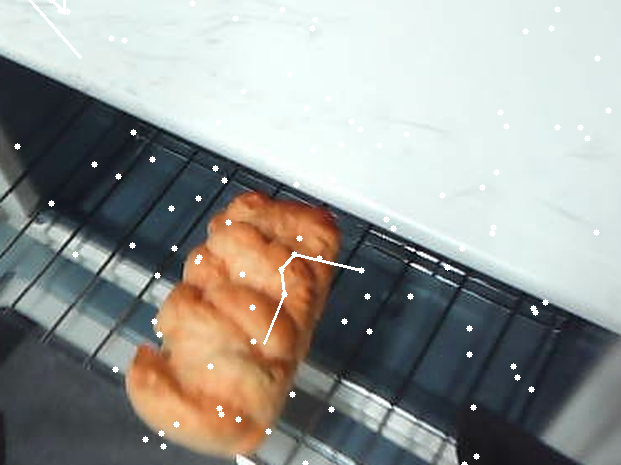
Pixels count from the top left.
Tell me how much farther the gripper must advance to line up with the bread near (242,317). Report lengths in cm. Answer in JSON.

{"result_cm": 12.6}

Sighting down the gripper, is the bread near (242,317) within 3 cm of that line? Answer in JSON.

{"result": false}

